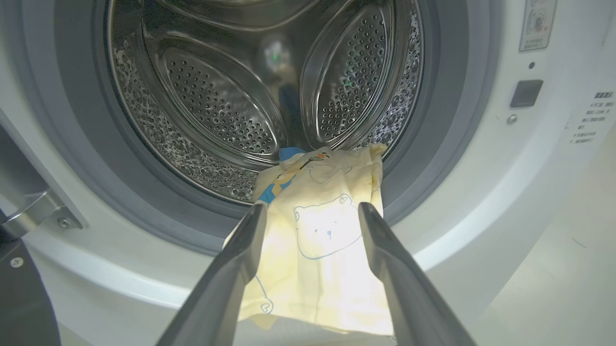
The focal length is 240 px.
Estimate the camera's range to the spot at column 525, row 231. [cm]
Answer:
21.8 centimetres
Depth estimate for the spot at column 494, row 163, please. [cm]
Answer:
18.5 centimetres
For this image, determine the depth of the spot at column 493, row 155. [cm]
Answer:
18.2 centimetres
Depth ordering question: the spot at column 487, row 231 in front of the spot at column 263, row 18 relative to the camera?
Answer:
Yes
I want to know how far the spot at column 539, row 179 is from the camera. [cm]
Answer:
18.8 centimetres
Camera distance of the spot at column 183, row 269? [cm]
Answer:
23.1 centimetres
